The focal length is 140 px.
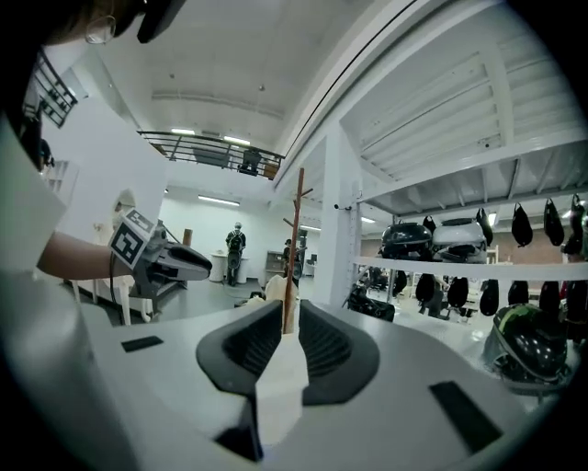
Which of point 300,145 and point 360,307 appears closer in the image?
point 360,307

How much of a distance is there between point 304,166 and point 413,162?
1748mm

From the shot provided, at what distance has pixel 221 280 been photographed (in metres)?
3.61

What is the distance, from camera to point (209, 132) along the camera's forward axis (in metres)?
5.08

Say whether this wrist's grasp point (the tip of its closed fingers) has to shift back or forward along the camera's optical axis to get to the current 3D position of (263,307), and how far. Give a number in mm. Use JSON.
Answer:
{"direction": "back", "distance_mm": 19}

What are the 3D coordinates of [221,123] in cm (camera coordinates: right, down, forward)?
(-311.6, -468.1, 476.4)

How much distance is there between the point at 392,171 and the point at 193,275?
2849mm

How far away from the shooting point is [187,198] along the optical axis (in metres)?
3.77

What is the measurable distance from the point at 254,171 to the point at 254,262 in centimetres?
277.7

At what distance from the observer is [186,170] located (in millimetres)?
2955

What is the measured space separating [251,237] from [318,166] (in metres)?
3.14

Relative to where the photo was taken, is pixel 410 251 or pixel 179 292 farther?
pixel 179 292

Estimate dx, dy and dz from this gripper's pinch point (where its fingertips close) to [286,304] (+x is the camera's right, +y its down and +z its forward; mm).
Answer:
(-42, 432, 759)

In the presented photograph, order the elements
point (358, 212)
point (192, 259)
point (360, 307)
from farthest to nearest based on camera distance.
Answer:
1. point (358, 212)
2. point (360, 307)
3. point (192, 259)

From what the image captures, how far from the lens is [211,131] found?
201.27 inches

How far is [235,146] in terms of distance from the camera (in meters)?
3.55

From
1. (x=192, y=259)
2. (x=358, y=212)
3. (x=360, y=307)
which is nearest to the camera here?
(x=192, y=259)

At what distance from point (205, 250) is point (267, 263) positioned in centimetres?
202.1

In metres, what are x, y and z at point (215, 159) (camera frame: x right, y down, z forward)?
(-2.077, -1.908, 3.183)

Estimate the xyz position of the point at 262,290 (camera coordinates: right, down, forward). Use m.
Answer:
(-0.866, 1.634, 3.642)

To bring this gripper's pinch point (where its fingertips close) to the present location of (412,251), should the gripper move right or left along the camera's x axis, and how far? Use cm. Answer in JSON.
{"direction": "right", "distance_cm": 64.6}

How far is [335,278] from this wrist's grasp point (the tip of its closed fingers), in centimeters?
90.0

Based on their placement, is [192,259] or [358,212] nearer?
[192,259]

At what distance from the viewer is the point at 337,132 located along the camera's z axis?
1.09 m

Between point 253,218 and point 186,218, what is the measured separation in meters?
2.13

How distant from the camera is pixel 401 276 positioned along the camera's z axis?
104.0cm

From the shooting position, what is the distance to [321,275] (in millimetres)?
1032
